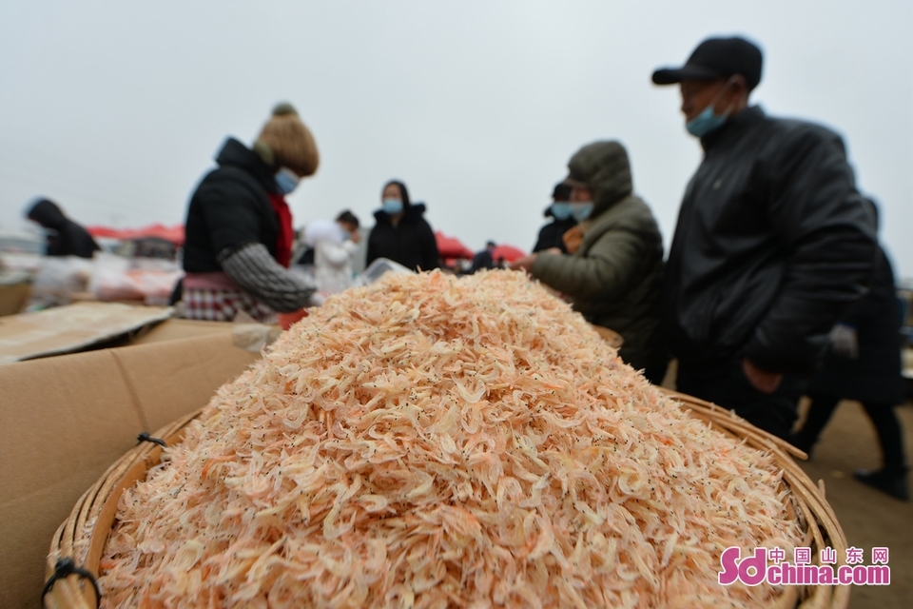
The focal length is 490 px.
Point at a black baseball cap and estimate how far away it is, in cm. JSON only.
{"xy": [716, 63], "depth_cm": 126.4}
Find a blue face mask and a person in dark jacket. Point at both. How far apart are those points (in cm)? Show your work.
Blue face mask: pixel (709, 117), depth ≈ 130.2 cm
Person in dark jacket: pixel (758, 244), depth ≈ 116.8 cm
Offset in the image plane ≈ 35.3 cm
Depth offset = 130.2 - 116.8 = 13.4 cm
Straight-line distance = √(offset in the image plane² + depth offset²) = √(35.3² + 13.4²) = 37.8 cm
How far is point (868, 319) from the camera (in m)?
2.087
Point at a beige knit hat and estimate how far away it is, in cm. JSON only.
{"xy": [287, 142], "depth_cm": 150.9}
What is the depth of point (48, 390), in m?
0.835
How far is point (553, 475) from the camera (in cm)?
64.3
